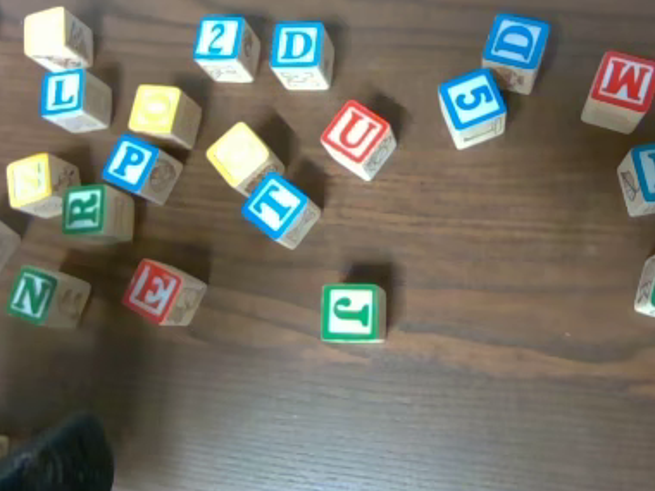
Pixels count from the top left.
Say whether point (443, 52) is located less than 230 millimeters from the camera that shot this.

Nope

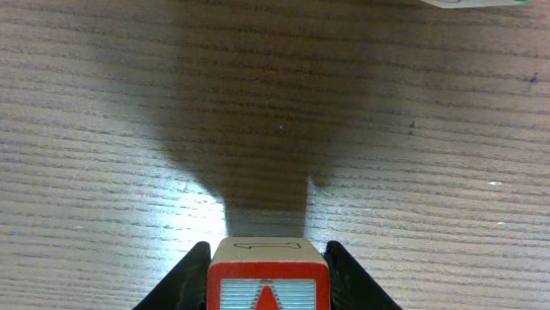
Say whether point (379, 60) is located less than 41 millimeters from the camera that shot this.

Nope

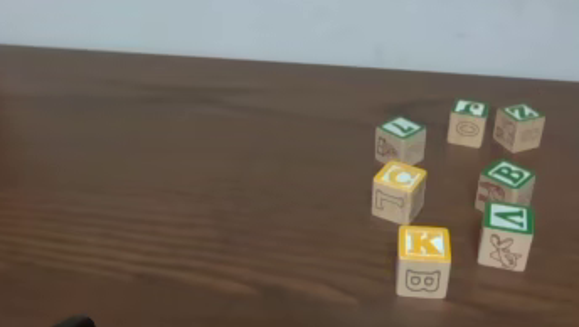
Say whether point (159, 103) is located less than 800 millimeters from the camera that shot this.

Yep

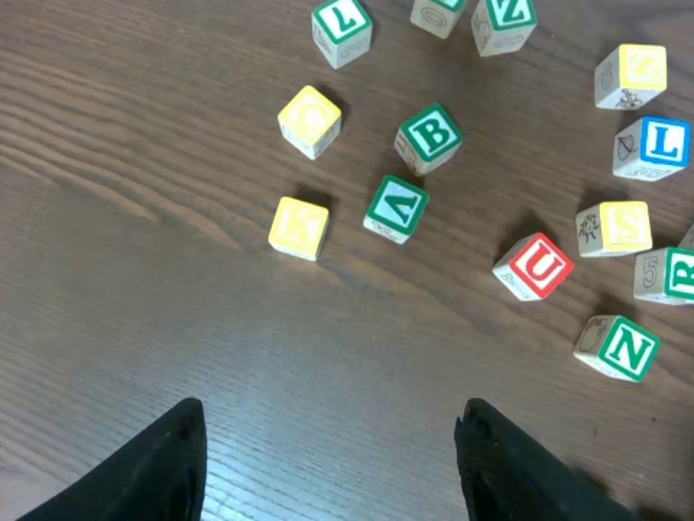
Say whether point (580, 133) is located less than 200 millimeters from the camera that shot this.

Nope

